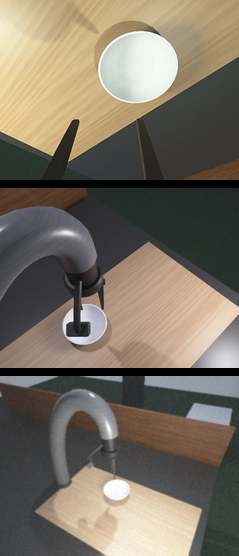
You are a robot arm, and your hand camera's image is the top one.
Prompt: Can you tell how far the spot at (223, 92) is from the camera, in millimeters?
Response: 301

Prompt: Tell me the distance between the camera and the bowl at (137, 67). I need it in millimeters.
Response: 265

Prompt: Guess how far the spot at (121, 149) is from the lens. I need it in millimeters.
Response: 425

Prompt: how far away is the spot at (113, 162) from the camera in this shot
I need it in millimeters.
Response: 466

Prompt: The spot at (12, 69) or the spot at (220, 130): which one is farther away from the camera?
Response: spot at (220, 130)

